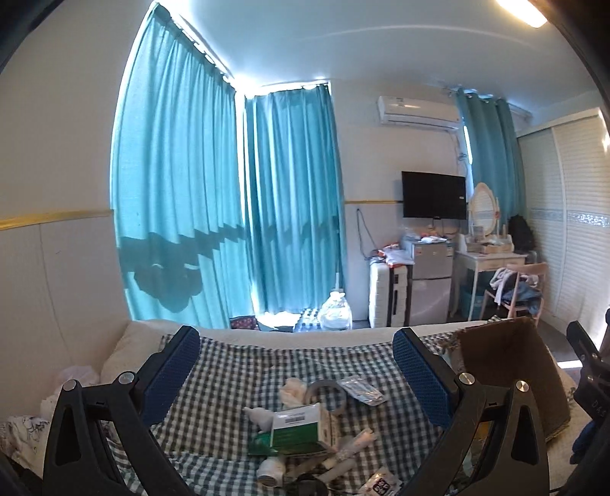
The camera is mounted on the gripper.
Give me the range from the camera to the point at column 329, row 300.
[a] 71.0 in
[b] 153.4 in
[a] 71.0 in
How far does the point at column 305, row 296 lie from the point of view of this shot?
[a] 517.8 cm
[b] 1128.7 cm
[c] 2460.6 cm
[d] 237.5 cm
[d] 237.5 cm
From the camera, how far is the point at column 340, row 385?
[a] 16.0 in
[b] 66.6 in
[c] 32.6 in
[a] 16.0 in
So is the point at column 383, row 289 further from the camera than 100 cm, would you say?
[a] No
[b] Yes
[b] Yes
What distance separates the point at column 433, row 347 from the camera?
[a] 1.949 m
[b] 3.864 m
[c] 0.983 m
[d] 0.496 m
[d] 0.496 m
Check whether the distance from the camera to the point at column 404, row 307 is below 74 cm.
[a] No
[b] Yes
[a] No
